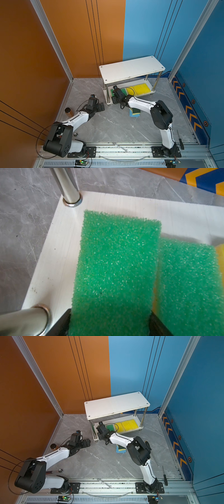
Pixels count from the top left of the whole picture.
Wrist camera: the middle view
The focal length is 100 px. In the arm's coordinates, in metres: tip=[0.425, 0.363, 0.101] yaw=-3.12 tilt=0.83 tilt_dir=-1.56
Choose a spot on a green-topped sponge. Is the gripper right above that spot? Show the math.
Green-topped sponge: pixel (188, 285)
Where the gripper would land: (108, 306)
Offset right in the image ≈ 0.082 m
Offset up in the image ≈ 0.023 m
Image right, in the arm's axes = (cos(yaw), sin(yaw)) = (cos(-3.12), sin(-3.12)) = (-1.000, -0.022)
Image up, in the arm's axes = (-sin(yaw), cos(yaw)) = (0.022, -1.000)
Move = offset right × image right + offset up × image up = 0.082 × (-1.000, -0.022) + 0.023 × (0.022, -1.000) = (-0.081, -0.025) m
Goal = tip + move = (0.425, 0.363) + (-0.081, -0.025) = (0.344, 0.338) m
Length of the move = √((-0.081)² + (-0.025)²) = 0.085 m
Lined up (within 0.02 m)? 0.085 ≥ 0.02, so no
